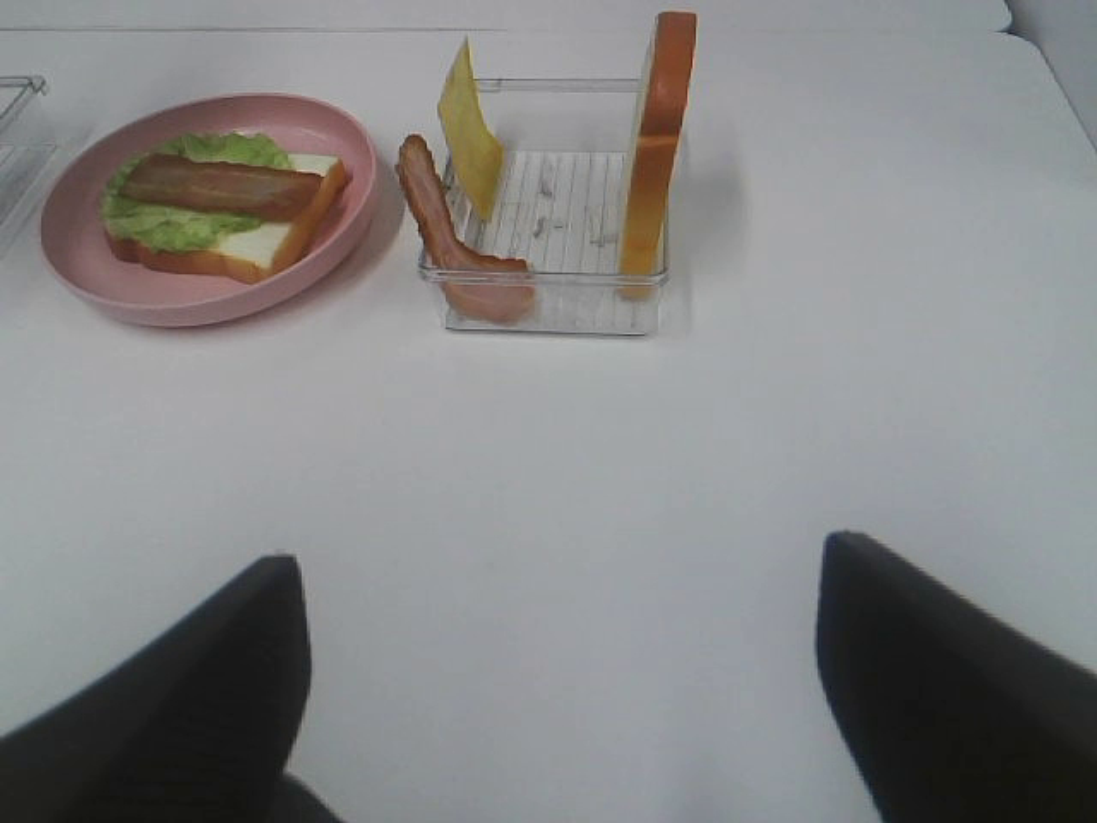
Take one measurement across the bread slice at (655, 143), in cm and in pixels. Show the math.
Real size ≈ 2.1 cm
Endpoints: (633, 139), (675, 147)
Size in the image = √((675 − 633)² + (147 − 139)²) = 43 px
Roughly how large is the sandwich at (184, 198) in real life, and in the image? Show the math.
Real size ≈ 13.7 cm
Endpoints: (106, 187), (323, 218)
Size in the image = √((323 − 106)² + (218 − 187)²) = 219 px
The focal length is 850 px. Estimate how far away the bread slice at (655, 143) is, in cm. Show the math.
Depth = focal length × real size ÷ size in the image = 850 × 2.1 ÷ 43 = 41.5 cm
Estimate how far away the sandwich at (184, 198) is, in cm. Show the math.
Depth = focal length × real size ÷ size in the image = 850 × 13.7 ÷ 219 = 53.2 cm
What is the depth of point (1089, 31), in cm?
58.5
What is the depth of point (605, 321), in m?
0.47
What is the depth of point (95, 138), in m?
0.62
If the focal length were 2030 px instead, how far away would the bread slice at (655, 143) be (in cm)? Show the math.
Depth = focal length × real size ÷ size in the image = 2030 × 2.1 ÷ 43 = 99.1 cm
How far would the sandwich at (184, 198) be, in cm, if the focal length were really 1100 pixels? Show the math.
Depth = focal length × real size ÷ size in the image = 1100 × 13.7 ÷ 219 = 68.8 cm
